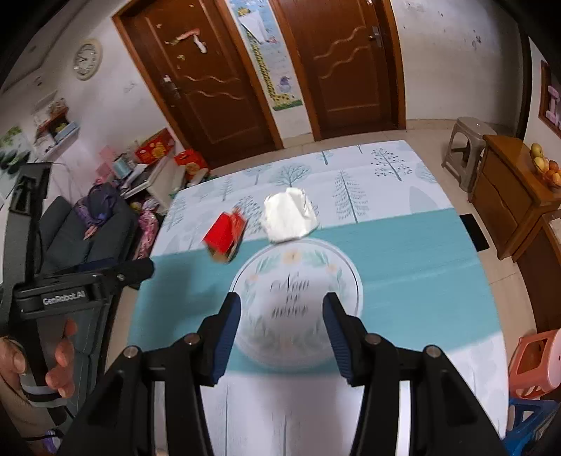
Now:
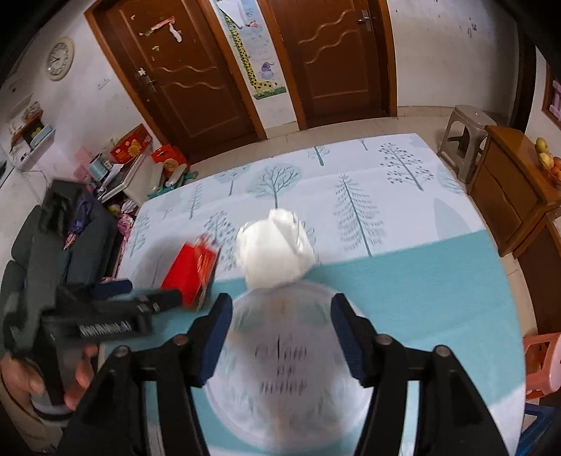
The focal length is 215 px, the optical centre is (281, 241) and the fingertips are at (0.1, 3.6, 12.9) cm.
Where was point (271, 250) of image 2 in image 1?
[286, 213]
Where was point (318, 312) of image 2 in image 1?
[318, 258]
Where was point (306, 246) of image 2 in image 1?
[311, 212]
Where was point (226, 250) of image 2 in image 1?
[252, 221]
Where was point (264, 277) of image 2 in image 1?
[280, 232]
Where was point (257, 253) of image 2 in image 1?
[277, 215]
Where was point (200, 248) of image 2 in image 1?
[235, 214]
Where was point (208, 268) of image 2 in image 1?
[239, 231]
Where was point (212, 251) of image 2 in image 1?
[243, 219]
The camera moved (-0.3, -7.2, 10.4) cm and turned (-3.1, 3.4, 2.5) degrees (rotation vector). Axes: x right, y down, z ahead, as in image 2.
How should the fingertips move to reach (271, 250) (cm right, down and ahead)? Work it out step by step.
Same point in image 1: (286, 213)
Lens distortion: small
Without the rotation = (286, 213) rotated by (3.1, -3.4, -2.5) degrees = (272, 201)
Disparity in y = 201 - 250 = -49 px
Pixels from centre = 201 - 241 = -40 px
Depth = (focal length * move down - pixels from centre * move ahead) / disparity = (215 * (-7.2) - (-40) * 10.4) / (-49) = (-1548 - (-416)) / (-49) = -1132 / (-49) = 23.1 cm
Right of the camera = (x - centre x) * depth / focal length = (271 - 281) * 23.1 / 215 = -1.1 cm
Down from the camera = (y - centre y) * depth / focal length = (250 - 241) * 23.1 / 215 = 1.0 cm
Offset = (right, down, depth) - fingertips = (-1.1, 1.0, 23.1) - (0.1, 3.6, 12.9) = (-1.2, -2.6, 10.2) cm
Between the fingers? no
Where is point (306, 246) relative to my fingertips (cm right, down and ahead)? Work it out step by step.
Same point in image 1: (311, 212)
Lens distortion: small
Without the rotation = (311, 212) rotated by (3.1, -3.4, -2.5) degrees = (297, 199)
Disparity in y = 199 - 246 = -47 px
Pixels from centre = 199 - 241 = -42 px
Depth = (focal length * move down - pixels from centre * move ahead) / disparity = (215 * (-7.2) - (-42) * 10.4) / (-47) = (-1548 - (-436.8)) / (-47) = -1111.2 / (-47) = 23.6 cm
Right of the camera = (x - centre x) * depth / focal length = (306 - 281) * 23.6 / 215 = 2.7 cm
Down from the camera = (y - centre y) * depth / focal length = (246 - 241) * 23.6 / 215 = 0.5 cm
Offset = (right, down, depth) - fingertips = (2.7, 0.5, 23.6) - (0.1, 3.6, 12.9) = (2.6, -3.1, 10.7) cm
Between the fingers? no
